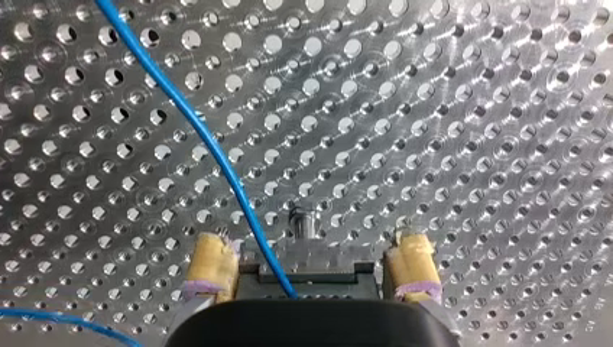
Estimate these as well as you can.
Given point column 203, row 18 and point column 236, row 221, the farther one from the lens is point column 236, row 221.
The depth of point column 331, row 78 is 22.3 cm.
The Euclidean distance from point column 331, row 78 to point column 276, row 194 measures 7.3 cm.
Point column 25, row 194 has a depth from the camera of 24.8 cm.
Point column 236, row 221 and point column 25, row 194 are 11.9 cm apart.
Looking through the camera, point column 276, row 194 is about 25.1 cm away.
